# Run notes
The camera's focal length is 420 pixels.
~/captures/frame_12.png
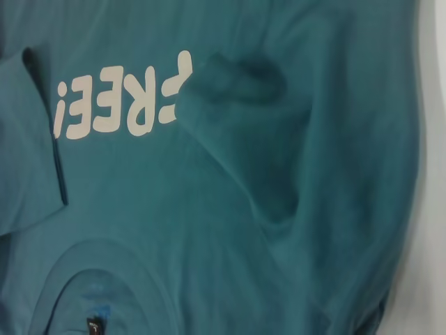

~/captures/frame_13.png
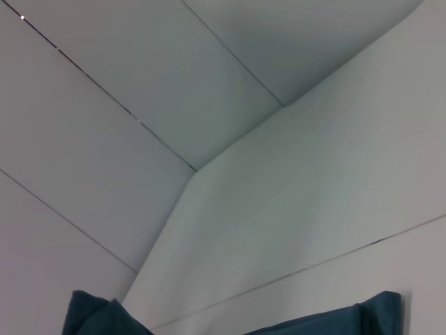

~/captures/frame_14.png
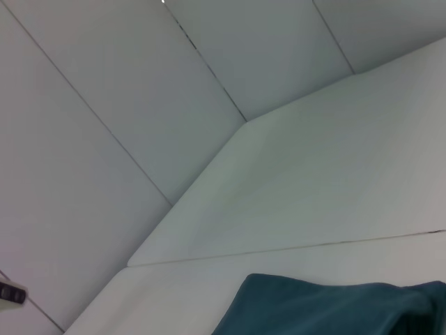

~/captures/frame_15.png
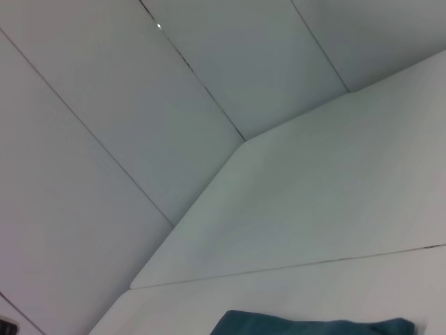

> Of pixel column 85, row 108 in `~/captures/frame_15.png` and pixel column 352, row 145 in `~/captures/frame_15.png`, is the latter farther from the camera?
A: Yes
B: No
B
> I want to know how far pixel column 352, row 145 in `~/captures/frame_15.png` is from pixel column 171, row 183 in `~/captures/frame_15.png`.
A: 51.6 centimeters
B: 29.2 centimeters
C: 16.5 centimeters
A
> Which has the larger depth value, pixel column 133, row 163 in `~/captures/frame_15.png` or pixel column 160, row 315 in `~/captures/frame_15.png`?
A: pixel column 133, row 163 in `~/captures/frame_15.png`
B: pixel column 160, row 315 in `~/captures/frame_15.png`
A
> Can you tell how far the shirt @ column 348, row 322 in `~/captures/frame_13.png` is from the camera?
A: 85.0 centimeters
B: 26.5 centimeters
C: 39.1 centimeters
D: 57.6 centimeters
C
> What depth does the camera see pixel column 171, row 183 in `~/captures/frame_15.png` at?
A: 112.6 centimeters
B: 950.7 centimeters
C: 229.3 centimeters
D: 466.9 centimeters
A
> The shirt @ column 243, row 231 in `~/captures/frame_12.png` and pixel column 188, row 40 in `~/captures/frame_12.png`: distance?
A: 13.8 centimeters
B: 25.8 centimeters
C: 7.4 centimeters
A
